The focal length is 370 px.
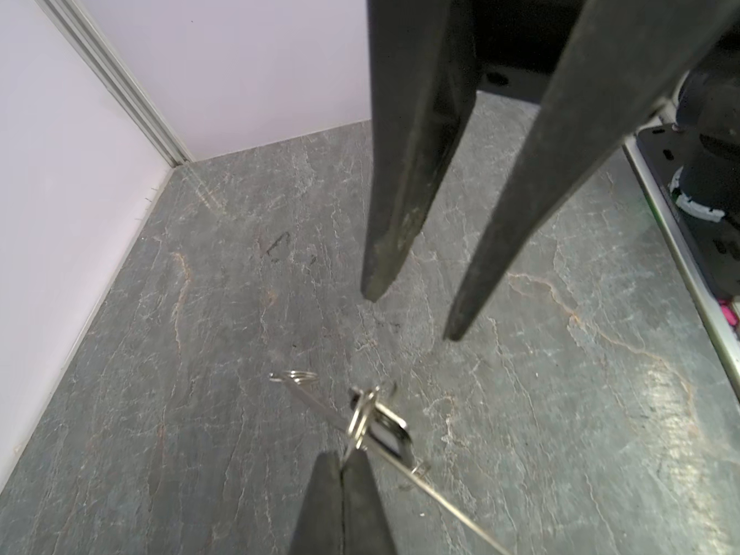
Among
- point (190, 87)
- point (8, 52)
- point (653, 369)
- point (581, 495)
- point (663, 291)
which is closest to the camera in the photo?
point (581, 495)

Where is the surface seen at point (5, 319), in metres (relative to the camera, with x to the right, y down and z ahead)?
(-0.487, 0.052, 0.447)

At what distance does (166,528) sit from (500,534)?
11.52 inches

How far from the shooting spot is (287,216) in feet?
1.744

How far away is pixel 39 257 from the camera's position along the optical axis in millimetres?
492

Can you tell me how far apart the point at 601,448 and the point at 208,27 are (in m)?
0.697

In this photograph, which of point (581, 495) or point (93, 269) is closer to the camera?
point (581, 495)

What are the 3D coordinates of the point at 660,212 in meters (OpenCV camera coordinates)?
(0.274, -0.060, 0.384)

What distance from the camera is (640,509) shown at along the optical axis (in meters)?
0.272

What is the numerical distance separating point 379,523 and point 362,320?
33.1cm

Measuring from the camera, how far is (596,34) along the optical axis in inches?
2.49

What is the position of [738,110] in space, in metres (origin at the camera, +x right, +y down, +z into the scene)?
(0.251, -0.108, 0.279)

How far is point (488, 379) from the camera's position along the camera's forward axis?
1.117ft

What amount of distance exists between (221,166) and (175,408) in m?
0.427

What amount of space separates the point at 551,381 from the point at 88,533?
461mm

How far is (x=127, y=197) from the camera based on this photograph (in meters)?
0.640

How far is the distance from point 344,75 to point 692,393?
22.29 inches

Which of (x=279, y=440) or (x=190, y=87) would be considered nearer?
(x=279, y=440)

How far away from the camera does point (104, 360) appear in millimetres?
474

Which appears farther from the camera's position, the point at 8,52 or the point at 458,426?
the point at 8,52

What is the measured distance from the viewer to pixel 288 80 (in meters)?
0.614

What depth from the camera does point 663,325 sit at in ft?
1.082

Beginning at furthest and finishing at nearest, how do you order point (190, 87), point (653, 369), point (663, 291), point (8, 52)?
point (190, 87) > point (8, 52) > point (663, 291) > point (653, 369)
